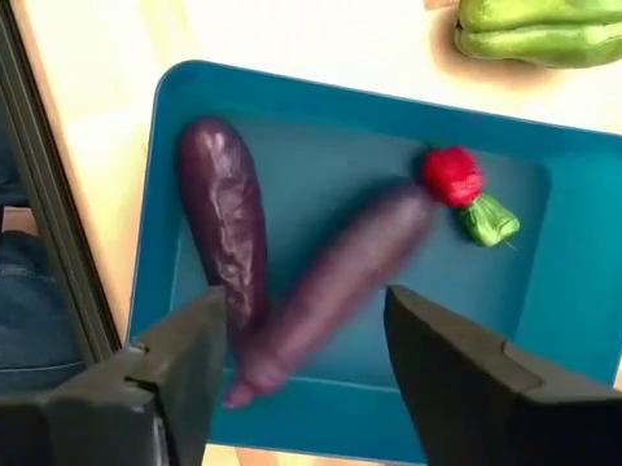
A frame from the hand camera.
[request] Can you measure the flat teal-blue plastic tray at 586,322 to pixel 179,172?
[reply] 247 mm
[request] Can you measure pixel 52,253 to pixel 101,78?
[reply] 115 mm
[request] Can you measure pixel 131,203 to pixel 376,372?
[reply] 199 mm
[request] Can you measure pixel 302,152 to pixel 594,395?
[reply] 222 mm
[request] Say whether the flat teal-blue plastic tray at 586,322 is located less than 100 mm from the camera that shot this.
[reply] no
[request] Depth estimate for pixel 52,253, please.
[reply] 259 mm
